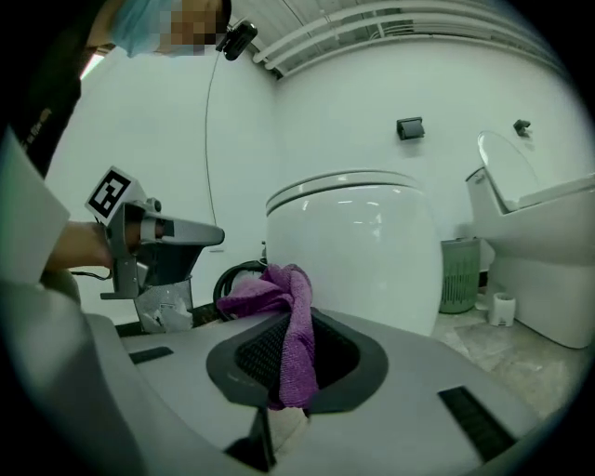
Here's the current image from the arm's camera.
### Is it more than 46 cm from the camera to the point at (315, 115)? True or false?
True

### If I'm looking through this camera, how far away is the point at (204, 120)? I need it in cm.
The z-distance from the camera to the point at (204, 120) is 62.9 cm.

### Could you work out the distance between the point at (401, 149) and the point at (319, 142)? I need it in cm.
The estimated distance from the point at (319, 142) to the point at (401, 149) is 63.9 cm.

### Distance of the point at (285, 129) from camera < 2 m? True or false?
True

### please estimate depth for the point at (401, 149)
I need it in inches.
The distance from the camera to the point at (401, 149) is 29.1 in.

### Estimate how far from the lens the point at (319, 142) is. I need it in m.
From where the picture was taken, the point at (319, 142) is about 1.051 m away.

